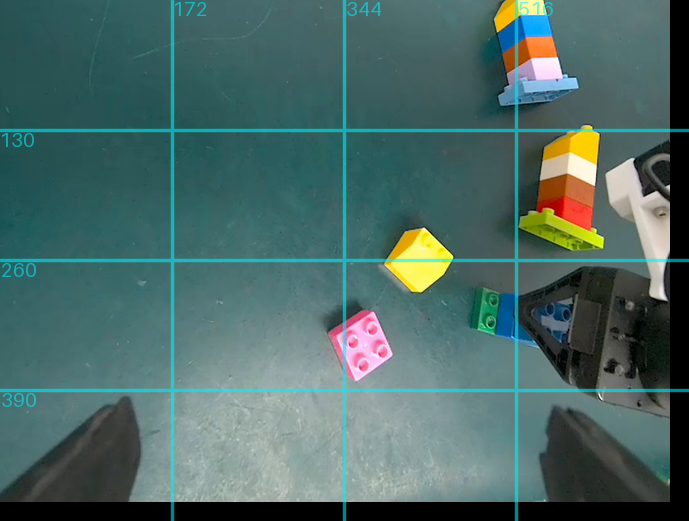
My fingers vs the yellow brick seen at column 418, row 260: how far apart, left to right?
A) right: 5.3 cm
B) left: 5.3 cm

A

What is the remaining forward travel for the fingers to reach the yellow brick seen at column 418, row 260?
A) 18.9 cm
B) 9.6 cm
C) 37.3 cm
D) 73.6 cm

A

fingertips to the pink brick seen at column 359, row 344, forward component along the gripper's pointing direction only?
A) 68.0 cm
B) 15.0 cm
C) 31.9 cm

B

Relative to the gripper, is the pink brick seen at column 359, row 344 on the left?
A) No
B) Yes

A

